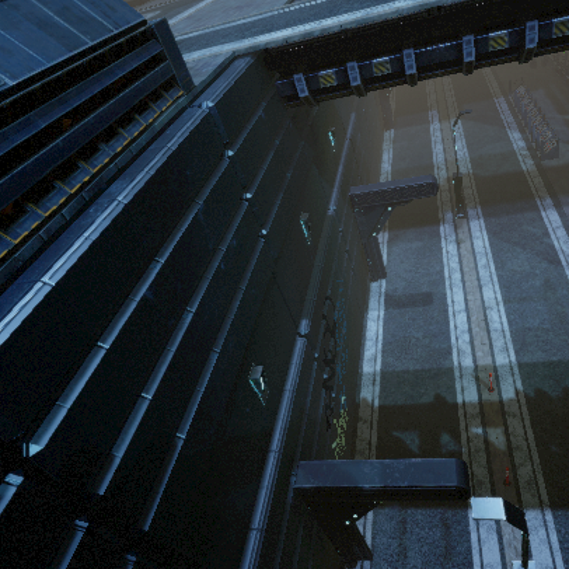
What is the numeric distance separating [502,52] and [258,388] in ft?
30.4

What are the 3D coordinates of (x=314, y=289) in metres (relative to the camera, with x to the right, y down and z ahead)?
(0.92, 0.12, 12.86)

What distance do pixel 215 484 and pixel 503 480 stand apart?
9665 millimetres

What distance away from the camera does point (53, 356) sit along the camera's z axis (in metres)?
4.65

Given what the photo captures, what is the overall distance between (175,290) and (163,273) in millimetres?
340

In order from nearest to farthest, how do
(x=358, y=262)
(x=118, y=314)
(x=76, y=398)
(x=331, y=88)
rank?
(x=76, y=398), (x=118, y=314), (x=331, y=88), (x=358, y=262)

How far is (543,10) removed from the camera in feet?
30.1

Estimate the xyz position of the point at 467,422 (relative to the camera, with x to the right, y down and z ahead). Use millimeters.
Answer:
(6157, 4610, 14446)

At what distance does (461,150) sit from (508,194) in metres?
6.47

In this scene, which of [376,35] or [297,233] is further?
[297,233]

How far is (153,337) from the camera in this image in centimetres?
602

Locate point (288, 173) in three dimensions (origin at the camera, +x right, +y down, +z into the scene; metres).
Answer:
(0.15, -2.92, 11.71)

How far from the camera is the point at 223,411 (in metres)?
7.41

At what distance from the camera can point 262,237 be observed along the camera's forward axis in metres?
9.88

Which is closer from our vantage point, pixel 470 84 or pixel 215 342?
pixel 215 342

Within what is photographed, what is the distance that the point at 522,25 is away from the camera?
29.7 feet

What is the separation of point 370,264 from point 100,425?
55.0 ft

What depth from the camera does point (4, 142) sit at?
4951 mm

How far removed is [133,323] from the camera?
5.71 metres

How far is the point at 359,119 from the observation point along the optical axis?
75.5 ft

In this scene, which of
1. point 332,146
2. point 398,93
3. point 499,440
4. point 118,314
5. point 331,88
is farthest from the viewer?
point 398,93

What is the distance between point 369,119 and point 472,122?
31.9 feet

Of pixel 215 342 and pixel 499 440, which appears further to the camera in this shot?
pixel 499 440
